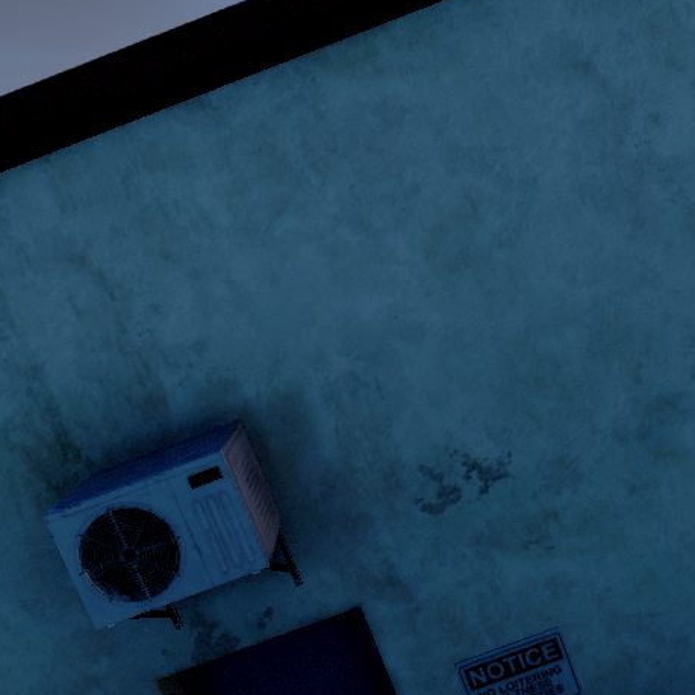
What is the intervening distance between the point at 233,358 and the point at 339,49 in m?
1.51

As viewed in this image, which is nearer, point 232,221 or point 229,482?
point 229,482

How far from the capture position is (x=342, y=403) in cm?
240

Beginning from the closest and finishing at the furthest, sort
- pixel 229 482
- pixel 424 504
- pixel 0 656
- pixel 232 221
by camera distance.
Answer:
pixel 229 482
pixel 232 221
pixel 424 504
pixel 0 656

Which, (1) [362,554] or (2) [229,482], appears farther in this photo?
(1) [362,554]

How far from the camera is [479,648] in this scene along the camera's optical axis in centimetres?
266

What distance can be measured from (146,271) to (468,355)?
1.59m

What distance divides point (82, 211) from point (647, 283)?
2.69m

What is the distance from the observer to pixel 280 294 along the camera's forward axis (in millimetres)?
2297

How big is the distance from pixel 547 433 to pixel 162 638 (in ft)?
7.26

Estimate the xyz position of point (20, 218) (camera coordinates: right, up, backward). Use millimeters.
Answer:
(-1517, 604, -2233)

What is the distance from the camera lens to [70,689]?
2.70m

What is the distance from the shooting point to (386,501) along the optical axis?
2.50 meters

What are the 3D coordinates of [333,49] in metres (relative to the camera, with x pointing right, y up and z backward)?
(-0.06, 1.35, -2.08)

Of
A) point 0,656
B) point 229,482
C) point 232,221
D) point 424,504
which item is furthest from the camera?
point 0,656

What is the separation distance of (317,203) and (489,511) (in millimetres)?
1744

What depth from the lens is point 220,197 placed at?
2211 mm

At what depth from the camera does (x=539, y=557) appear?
256cm

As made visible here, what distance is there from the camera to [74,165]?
218cm

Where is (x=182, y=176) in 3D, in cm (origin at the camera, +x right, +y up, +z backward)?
(-76, 80, -219)

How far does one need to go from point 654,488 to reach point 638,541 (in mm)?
290

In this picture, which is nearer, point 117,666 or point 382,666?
point 117,666

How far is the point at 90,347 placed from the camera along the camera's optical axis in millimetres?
2351
